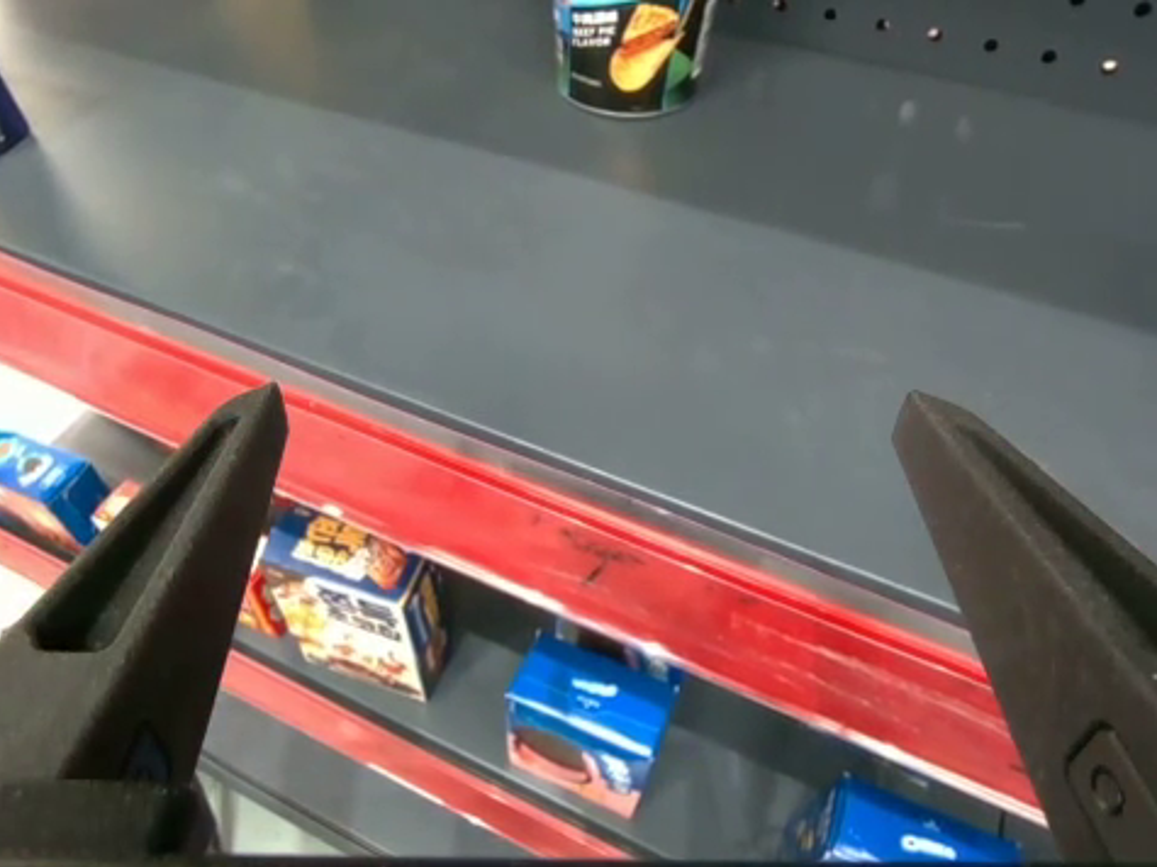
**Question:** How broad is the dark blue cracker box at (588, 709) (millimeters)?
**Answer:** 90 mm.

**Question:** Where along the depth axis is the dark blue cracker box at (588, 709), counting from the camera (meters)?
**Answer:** 0.459 m.

